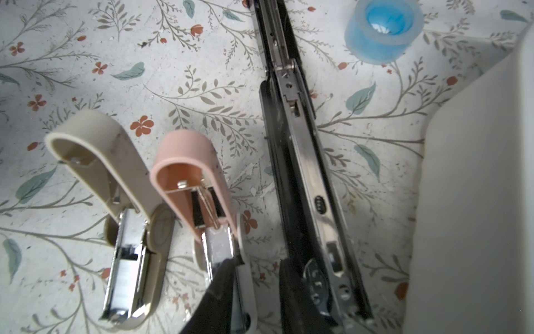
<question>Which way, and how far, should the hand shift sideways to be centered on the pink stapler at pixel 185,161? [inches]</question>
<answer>Left 0.9 inches</answer>
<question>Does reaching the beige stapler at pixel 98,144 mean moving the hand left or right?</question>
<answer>Left</answer>
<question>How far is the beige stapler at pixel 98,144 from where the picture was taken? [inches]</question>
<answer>2.7 inches</answer>
